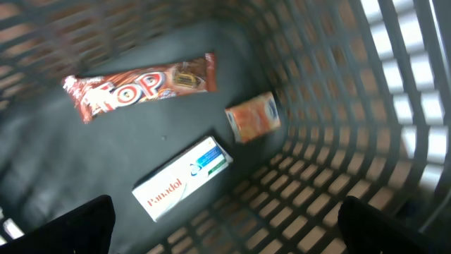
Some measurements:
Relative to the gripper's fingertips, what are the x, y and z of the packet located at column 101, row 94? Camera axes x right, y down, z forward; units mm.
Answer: [-143, -71, 163]
